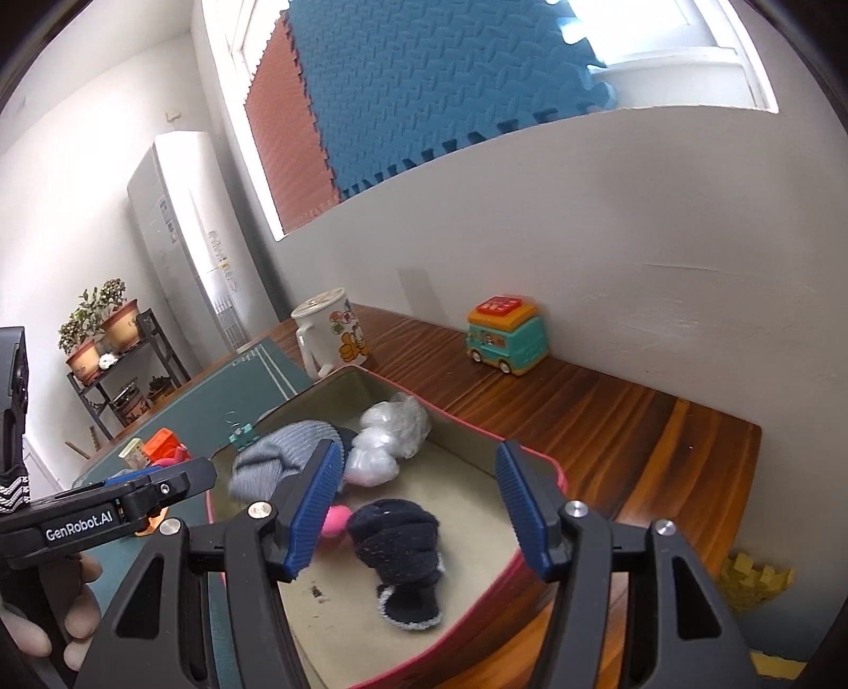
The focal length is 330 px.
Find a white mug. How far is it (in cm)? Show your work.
Location: (331, 341)
Edge pixels: (298, 344), (358, 322)
Apparent size = sqrt((358 - 298)^2 + (344 - 322)^2) = 64 px
Physical size: about 8.8 cm
Distance from the camera = focal length * physical size / apparent size = 330 * 8.8 / 64 = 45.4 cm
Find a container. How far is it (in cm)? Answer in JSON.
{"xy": [490, 594], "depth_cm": 10.0}
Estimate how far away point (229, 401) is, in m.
0.508
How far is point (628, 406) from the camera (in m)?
0.226
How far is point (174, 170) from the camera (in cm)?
94.3
